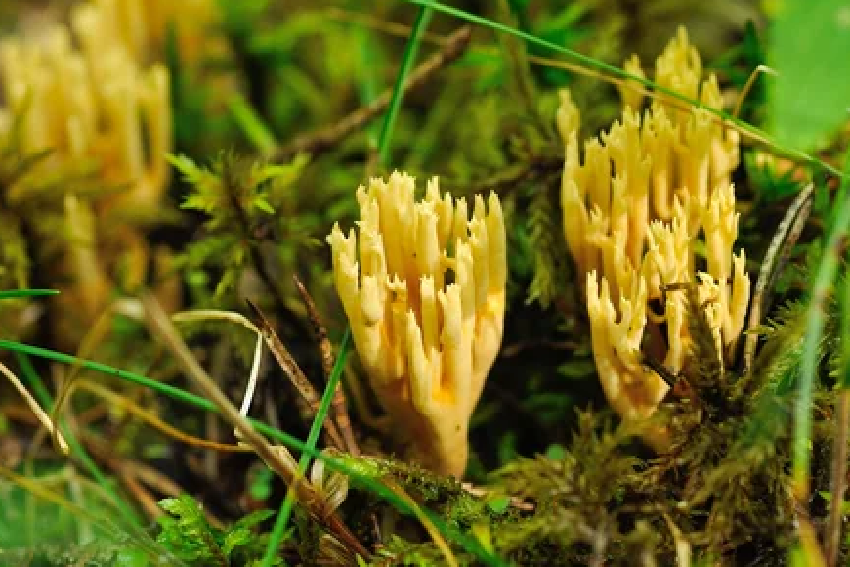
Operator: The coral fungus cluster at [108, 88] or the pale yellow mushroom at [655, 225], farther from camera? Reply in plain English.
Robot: Of the two, the coral fungus cluster at [108, 88] and the pale yellow mushroom at [655, 225], the farther is the coral fungus cluster.
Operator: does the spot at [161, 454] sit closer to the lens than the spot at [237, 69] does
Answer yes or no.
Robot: Yes
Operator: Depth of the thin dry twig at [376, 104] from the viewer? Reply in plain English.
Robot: From the viewpoint of this photo, the thin dry twig at [376, 104] is 28.8 centimeters away.
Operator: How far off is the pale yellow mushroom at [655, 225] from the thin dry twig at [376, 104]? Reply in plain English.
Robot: The distance from the thin dry twig at [376, 104] to the pale yellow mushroom at [655, 225] is 7.3 centimeters.
